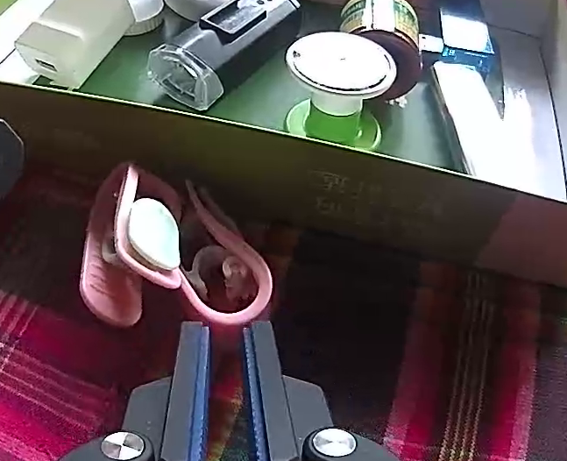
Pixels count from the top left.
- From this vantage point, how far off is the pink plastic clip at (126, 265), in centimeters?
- 12.9 centimeters
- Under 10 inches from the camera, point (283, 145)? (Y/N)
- Y
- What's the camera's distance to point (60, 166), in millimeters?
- 172 millimeters
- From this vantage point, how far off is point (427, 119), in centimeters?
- 19.5 centimeters
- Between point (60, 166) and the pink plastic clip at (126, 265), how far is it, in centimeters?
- 6.5 centimeters
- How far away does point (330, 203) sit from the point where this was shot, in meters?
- 0.151 meters
